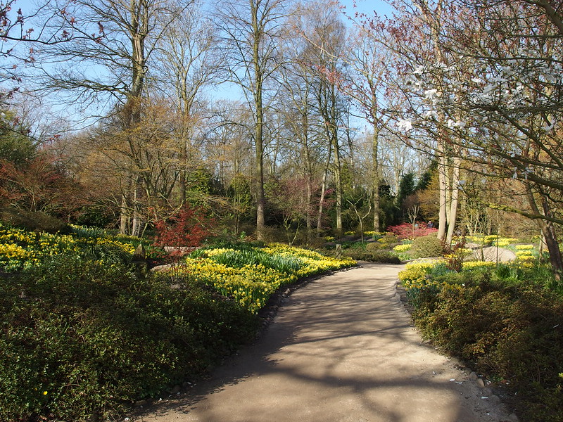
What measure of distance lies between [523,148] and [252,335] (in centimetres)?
395

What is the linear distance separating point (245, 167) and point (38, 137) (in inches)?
634

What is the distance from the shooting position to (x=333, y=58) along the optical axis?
443cm

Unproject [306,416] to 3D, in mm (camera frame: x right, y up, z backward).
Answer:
(209, -1716, -3344)

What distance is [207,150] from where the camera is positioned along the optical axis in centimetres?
1451

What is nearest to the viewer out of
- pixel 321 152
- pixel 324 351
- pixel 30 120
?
pixel 324 351

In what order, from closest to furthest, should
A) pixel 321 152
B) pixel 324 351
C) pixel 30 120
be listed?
pixel 324 351 → pixel 30 120 → pixel 321 152

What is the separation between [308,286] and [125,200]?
675 cm

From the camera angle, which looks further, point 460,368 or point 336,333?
point 336,333

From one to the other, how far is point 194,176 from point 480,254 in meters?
14.1

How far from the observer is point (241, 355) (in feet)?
16.1

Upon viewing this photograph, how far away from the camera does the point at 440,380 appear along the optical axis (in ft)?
13.3

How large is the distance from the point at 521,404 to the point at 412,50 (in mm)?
3439

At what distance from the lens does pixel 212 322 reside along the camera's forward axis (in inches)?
193

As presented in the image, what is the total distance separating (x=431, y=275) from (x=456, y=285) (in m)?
2.33

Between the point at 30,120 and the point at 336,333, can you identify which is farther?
the point at 30,120

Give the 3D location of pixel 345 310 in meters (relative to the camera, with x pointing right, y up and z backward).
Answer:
(1.13, -1.77, -7.12)

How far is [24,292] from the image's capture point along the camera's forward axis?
4234 millimetres

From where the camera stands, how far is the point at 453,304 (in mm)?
5176

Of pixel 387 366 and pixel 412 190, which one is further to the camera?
pixel 412 190

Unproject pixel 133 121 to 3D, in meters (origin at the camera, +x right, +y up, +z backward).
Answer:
(-4.59, 2.78, -12.39)

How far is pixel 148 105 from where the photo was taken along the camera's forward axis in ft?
40.2

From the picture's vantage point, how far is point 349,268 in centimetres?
1345
